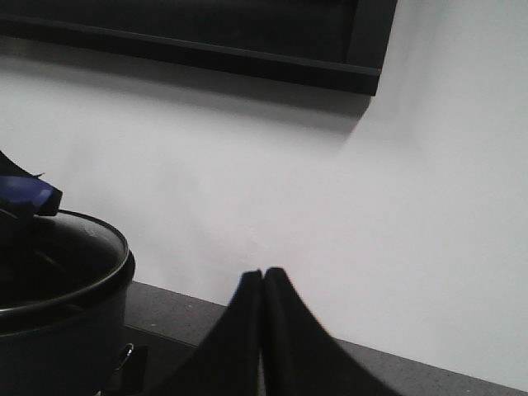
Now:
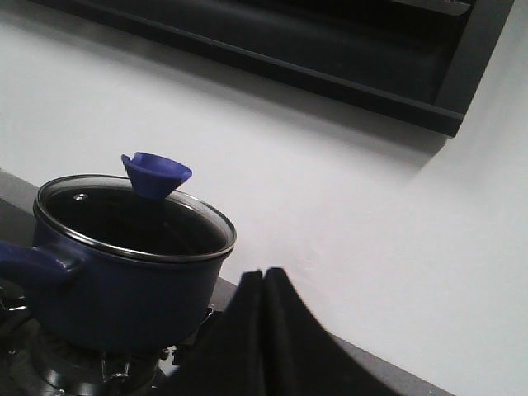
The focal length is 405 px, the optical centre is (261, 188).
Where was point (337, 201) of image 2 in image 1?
[268, 185]
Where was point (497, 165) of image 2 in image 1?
[427, 117]
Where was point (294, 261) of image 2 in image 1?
[237, 256]
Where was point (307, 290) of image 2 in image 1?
hidden
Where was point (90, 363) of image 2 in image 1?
out of view
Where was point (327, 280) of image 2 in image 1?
hidden
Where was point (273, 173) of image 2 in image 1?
[194, 167]
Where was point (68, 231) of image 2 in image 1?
out of view
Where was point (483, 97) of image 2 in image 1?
[399, 45]
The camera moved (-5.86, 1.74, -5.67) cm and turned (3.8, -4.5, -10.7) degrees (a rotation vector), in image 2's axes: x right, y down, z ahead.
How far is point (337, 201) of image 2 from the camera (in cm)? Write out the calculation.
Match in image 1: (268, 185)
Lens distortion: small
With the camera's turn undone = (268, 185) rotated by (-3.8, 4.5, 10.7) degrees = (298, 216)
Shift in x = 298 - 337 = -39 px
Pixels from centre = 298 - 261 = 37 px
Depth = (focal length × move right - pixels from centre × move ahead) / shift = (405 × (-5.86) - 37 × (-5.67)) / (-39) = (-2373.3 - (-209.79)) / (-39) = -2163.51 / (-39) = 55.5 cm
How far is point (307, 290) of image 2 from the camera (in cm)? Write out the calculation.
Match in image 1: hidden, so can't triangulate
Estimated depth ≈ 57.9 cm
